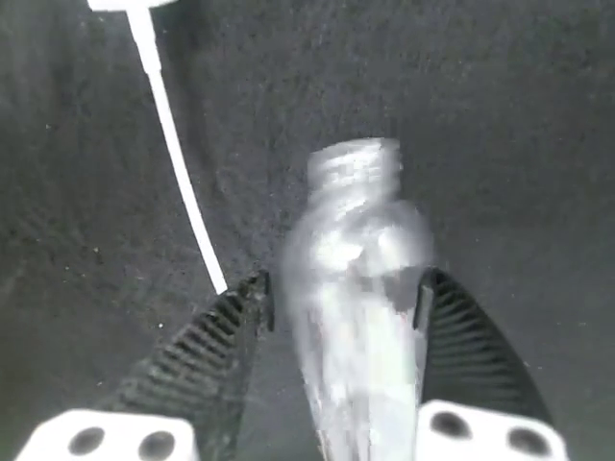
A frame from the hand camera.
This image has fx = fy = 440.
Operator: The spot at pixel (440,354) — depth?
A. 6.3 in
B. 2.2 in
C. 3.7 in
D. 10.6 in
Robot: C
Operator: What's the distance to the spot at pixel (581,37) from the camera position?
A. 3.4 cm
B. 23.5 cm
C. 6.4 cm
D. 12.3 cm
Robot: D
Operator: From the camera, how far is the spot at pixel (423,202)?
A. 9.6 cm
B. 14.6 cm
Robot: B
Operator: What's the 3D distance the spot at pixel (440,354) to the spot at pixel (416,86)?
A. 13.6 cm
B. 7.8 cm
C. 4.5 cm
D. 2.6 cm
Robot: B
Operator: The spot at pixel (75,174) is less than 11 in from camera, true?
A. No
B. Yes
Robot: B
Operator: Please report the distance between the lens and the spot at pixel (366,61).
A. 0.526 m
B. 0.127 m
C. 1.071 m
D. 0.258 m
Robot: B
